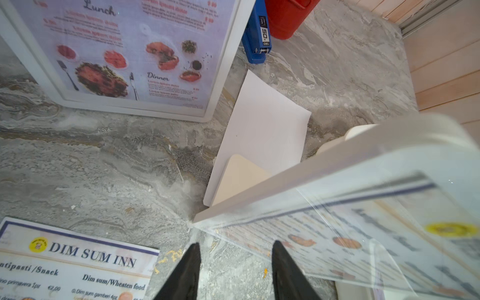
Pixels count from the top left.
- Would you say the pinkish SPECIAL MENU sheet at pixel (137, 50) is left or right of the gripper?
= left
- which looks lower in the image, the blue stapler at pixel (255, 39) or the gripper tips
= the gripper tips
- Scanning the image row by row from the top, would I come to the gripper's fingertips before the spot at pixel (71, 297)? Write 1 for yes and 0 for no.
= 1
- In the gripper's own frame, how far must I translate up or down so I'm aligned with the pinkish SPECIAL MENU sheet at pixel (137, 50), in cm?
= 9.6 up
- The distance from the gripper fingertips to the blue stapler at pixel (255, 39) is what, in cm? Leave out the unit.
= 26.8
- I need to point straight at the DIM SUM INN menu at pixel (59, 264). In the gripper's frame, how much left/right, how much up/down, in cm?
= 17.0 left, 7.3 down
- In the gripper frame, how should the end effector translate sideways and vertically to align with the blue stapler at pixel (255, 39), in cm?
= 3.1 right, 11.8 up
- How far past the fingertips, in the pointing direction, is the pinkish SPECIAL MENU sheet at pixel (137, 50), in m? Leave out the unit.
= 0.096
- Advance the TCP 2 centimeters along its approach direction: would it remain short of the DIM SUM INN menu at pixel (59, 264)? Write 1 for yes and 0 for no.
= 1
